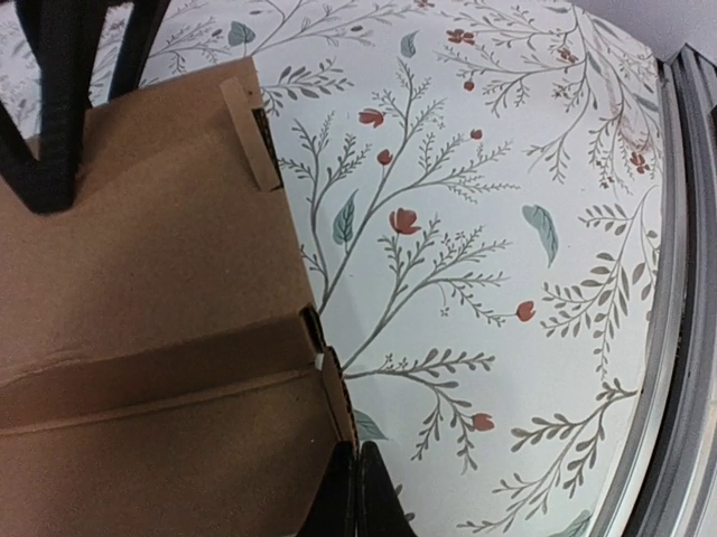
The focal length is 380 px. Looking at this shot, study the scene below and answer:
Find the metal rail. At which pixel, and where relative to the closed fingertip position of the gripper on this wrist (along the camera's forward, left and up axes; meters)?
(672, 337), offset (0.052, -0.160, 0.015)

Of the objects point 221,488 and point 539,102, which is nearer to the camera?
point 221,488

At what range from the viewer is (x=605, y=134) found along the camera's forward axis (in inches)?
6.81

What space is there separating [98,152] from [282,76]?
0.376 ft

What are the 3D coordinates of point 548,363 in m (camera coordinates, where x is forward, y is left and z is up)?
(0.123, -0.070, -0.036)

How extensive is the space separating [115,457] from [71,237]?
0.072 metres

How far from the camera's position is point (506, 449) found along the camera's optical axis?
110 mm

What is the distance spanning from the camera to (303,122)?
0.165 m

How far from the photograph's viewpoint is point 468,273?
137 mm

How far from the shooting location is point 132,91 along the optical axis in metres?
0.114

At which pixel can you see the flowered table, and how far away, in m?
[504,224], 0.146 m

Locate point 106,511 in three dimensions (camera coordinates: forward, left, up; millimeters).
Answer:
(91, 84, -84)

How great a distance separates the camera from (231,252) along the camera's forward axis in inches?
3.31

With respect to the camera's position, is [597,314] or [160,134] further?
[597,314]

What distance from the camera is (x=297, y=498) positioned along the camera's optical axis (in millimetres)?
102

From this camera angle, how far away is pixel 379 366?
12.2cm

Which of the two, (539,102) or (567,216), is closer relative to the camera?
(567,216)

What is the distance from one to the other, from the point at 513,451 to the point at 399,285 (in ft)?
0.233

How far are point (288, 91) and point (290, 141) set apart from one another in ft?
0.116
